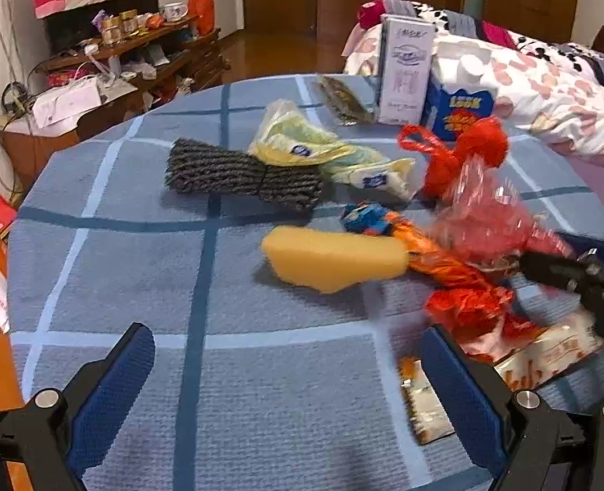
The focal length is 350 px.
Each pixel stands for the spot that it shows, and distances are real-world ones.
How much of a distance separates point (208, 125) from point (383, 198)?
21.7 cm

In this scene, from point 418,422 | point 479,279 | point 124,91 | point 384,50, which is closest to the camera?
point 418,422

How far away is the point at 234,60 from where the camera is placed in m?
2.695

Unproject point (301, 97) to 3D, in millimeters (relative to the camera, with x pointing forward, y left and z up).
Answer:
(432, 0, 196)

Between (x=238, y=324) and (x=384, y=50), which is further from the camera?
(x=384, y=50)

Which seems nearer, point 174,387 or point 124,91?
point 174,387

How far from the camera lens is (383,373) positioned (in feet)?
0.577

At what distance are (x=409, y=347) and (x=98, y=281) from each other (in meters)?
0.202

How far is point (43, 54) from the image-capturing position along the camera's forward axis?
40.25 inches

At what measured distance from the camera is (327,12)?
276.6 centimetres

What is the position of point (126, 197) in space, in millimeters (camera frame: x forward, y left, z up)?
(262, 147, 40)

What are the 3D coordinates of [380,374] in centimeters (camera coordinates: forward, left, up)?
(17.5, -4.2, -7.0)

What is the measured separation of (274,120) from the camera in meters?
0.231

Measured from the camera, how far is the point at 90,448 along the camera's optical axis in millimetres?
60

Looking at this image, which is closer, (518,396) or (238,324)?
(518,396)

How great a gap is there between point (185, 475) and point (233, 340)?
8.2cm

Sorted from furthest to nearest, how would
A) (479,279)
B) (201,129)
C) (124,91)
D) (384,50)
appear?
(124,91) → (201,129) → (384,50) → (479,279)

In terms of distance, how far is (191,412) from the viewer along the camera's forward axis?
152 mm

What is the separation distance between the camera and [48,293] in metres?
0.189

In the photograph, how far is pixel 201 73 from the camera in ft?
5.994

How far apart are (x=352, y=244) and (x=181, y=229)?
0.432 feet

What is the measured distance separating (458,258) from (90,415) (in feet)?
0.600

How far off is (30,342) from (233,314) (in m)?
0.137
